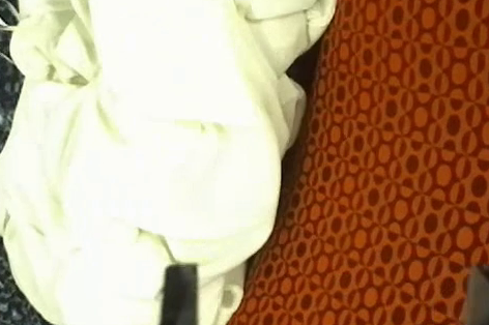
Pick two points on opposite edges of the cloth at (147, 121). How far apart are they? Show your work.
True size ≈ 19.6 cm
Edge pixels: (23, 86), (280, 159)
Apparent size = √((280 − 23)² + (159 − 86)²) = 267 px
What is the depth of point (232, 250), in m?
0.558
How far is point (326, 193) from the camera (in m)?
0.556
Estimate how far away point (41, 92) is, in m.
0.554
